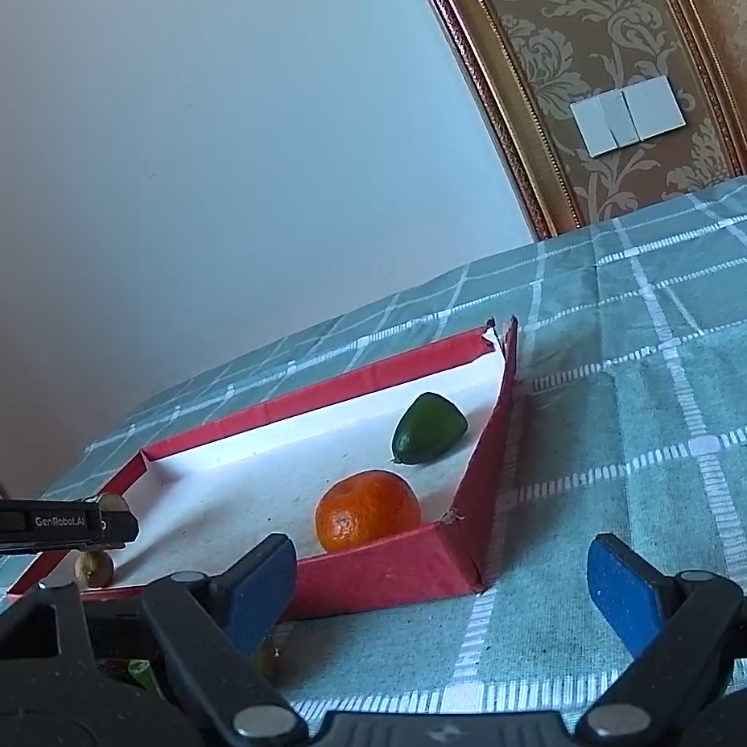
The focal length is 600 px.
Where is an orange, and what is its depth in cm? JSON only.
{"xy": [370, 505], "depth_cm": 23.8}
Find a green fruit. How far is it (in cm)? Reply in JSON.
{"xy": [433, 425], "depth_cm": 30.4}
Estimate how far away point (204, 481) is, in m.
0.42
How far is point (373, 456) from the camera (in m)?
0.34
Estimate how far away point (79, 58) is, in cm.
80.1
